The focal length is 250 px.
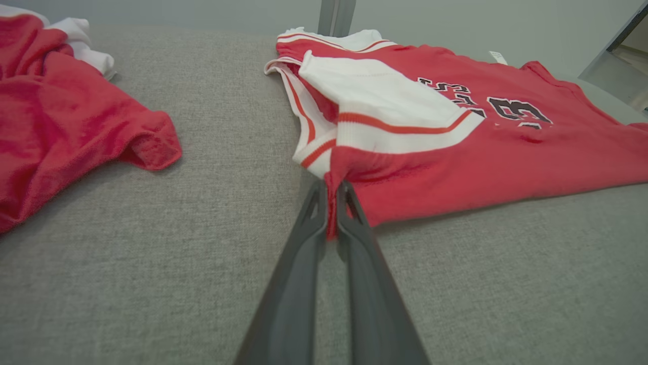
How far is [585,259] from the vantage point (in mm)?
156

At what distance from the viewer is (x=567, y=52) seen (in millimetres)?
796

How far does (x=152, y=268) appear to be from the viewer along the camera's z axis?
109mm

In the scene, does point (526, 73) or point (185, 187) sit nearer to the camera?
point (185, 187)

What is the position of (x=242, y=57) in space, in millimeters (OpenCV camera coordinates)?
(-80, -117, 244)

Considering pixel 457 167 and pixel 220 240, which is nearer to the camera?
pixel 220 240

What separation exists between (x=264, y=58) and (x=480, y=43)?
29.35 inches

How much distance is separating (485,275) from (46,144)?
0.792 ft

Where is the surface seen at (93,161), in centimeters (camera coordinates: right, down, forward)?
(-11.5, -0.6, 12.0)

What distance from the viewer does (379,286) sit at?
0.06 meters

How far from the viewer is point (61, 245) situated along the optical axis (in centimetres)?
10.7

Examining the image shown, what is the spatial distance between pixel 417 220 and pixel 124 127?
172 millimetres

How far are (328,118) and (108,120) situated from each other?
131 millimetres

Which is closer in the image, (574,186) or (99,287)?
(99,287)

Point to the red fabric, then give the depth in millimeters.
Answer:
(431,167), 158 millimeters

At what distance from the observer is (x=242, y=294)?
109 millimetres

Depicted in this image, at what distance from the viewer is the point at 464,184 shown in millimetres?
161

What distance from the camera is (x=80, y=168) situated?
0.12m
